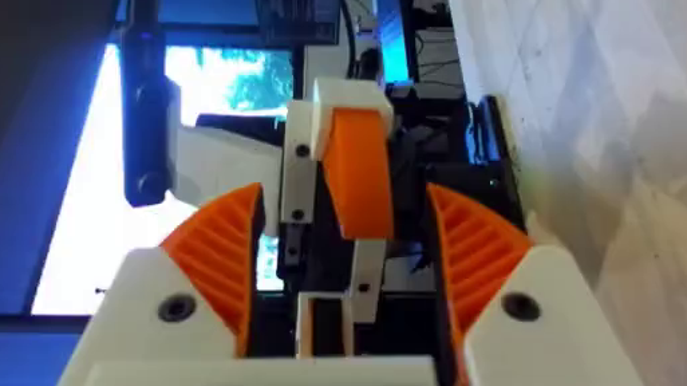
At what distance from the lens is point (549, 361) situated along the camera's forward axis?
4.17 inches

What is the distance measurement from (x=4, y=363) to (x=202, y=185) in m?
2.28

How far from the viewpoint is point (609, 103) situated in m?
0.29

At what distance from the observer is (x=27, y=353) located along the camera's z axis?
6.807 ft

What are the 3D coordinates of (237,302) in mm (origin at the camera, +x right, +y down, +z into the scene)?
(-26, 26, 120)

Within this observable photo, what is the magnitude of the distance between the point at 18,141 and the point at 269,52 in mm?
1559

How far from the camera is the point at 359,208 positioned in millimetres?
198

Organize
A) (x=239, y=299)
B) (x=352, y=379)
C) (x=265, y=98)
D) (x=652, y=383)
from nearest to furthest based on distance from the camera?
(x=352, y=379)
(x=239, y=299)
(x=652, y=383)
(x=265, y=98)

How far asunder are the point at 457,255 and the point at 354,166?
0.252ft

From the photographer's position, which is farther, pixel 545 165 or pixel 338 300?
pixel 545 165

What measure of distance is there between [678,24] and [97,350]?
0.28 m

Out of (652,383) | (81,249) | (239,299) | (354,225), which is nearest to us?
(239,299)

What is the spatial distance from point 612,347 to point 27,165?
289.5 cm

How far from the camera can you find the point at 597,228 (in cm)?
30.7

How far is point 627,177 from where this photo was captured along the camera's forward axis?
0.912 ft

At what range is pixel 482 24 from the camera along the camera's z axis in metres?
0.51

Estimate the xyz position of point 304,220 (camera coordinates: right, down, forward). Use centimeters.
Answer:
(-2.4, 1.6, 29.6)

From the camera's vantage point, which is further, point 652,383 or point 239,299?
point 652,383

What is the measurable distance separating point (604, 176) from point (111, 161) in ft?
8.73

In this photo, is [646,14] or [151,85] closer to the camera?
[646,14]

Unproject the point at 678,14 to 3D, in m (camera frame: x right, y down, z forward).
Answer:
(0.163, -0.087, 0.237)

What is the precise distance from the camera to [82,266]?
2.33 m

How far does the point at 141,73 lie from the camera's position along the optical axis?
0.31 m
